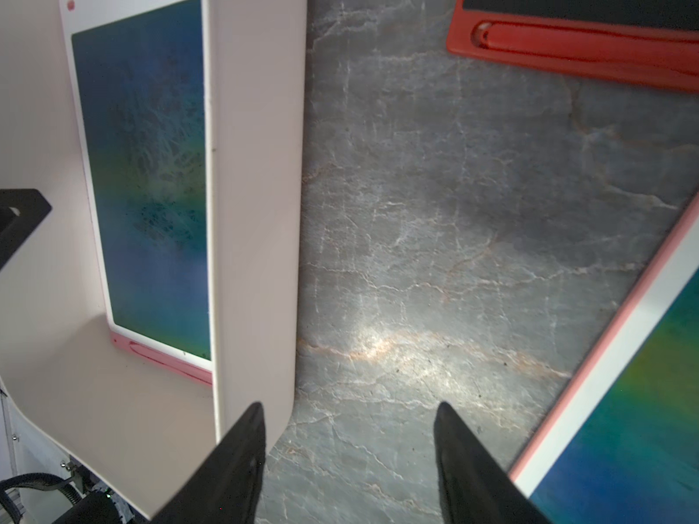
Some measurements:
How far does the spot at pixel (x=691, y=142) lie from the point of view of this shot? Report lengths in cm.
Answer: Somewhere near 11.0 cm.
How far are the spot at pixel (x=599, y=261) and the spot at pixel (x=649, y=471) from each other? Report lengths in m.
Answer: Roughly 0.095 m.
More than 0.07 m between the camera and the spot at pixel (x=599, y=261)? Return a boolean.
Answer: True
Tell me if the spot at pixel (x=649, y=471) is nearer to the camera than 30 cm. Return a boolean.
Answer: True
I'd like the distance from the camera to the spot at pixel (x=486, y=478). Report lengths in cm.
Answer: About 6.8 cm.
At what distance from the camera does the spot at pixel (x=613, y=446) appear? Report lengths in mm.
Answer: About 141 mm from the camera.
